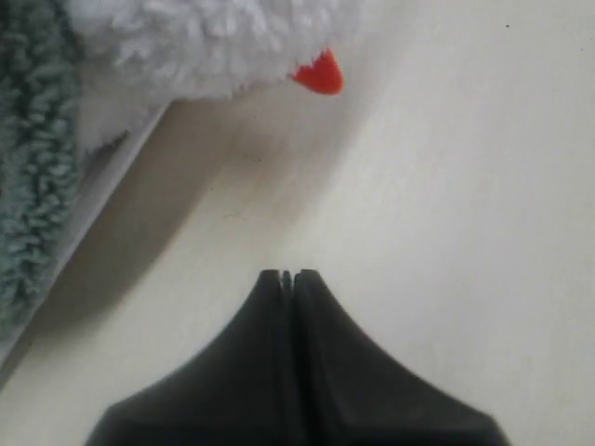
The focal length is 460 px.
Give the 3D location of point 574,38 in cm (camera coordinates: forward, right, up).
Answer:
(24.7, 14.8, 8.7)

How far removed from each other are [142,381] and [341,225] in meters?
0.087

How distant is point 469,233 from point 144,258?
12.2cm

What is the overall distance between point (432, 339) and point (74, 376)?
116mm

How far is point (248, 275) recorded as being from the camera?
0.537 feet

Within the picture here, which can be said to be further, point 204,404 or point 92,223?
point 92,223

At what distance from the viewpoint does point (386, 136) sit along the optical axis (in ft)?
0.661

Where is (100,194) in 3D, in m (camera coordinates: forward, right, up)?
(0.174, -0.074, 0.003)

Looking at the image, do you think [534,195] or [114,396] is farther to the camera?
[534,195]

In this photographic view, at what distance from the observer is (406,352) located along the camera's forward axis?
0.503ft

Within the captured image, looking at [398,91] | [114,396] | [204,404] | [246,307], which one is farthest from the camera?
[398,91]

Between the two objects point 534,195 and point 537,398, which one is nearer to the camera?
point 537,398

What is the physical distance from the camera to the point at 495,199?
0.187m

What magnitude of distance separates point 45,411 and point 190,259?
62 millimetres

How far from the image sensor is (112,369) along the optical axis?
5.72 inches

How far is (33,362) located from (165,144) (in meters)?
0.092

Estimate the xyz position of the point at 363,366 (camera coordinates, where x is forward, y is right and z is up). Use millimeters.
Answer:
(72, 11, -26)

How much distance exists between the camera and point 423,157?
19.6 cm

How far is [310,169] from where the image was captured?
19.0cm

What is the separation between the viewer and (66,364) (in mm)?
145

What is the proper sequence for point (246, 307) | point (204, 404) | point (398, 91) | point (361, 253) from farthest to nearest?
1. point (398, 91)
2. point (361, 253)
3. point (246, 307)
4. point (204, 404)

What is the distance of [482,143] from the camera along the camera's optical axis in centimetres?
20.2

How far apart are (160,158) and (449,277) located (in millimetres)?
122
